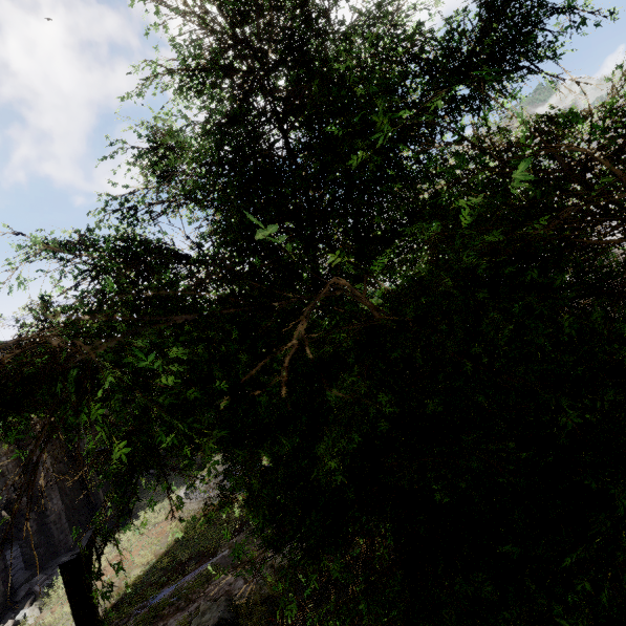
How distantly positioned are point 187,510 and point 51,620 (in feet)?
21.0

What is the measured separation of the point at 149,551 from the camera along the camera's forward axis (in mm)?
15934

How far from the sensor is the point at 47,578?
16.1 metres

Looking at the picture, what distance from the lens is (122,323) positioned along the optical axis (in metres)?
2.34

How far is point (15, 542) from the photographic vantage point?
21.7 m

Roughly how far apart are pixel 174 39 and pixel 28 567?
978 inches

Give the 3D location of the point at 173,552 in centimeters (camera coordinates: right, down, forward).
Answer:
(-628, 1074, 1517)

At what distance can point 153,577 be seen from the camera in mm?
13929

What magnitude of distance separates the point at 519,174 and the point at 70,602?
906cm

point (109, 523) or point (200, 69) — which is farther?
point (109, 523)

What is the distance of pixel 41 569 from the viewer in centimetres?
1726

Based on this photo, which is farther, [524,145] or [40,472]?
[40,472]

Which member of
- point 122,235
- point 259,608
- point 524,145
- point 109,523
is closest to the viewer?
point 524,145

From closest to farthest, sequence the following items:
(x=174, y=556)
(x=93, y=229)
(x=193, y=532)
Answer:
(x=93, y=229)
(x=174, y=556)
(x=193, y=532)

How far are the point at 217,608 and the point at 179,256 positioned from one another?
1161 centimetres

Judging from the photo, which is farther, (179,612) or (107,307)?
(179,612)

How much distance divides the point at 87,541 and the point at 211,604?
664 centimetres

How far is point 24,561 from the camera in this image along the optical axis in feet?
56.3

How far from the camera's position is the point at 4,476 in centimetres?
1680

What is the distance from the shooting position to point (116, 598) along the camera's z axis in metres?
13.3

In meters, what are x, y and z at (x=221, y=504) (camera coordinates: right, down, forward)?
(-1.33, 2.79, 4.91)

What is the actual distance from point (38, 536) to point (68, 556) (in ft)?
55.4

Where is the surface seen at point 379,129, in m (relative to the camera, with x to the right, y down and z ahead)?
(0.44, -1.22, 2.22)
